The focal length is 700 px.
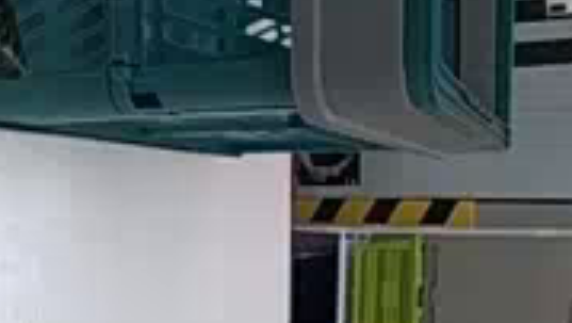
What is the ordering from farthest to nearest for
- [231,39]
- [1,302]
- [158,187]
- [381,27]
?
[158,187] → [1,302] → [231,39] → [381,27]

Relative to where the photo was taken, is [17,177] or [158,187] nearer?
[17,177]

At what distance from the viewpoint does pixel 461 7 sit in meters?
0.556

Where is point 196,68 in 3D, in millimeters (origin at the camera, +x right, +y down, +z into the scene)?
(-40, -40, 314)

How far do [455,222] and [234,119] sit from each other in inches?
74.79

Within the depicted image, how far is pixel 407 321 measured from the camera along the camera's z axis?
1898 millimetres

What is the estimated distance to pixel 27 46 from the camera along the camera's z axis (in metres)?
0.353

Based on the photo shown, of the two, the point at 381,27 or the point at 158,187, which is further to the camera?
the point at 158,187

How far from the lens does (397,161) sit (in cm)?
234.3

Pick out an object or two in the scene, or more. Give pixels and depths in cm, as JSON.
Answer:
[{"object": "basket", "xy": [151, 100], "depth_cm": 32.9}]

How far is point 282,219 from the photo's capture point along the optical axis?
2.503 ft

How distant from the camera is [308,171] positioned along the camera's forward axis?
2.486 metres

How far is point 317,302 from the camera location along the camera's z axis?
2.054 m

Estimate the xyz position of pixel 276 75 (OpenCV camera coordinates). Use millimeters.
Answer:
(-4, -36, 300)

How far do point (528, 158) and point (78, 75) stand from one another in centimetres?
202.5

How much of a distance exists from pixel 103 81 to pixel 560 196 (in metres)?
2.027

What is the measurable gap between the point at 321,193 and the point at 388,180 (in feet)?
0.798

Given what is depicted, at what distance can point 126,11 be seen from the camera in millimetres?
324
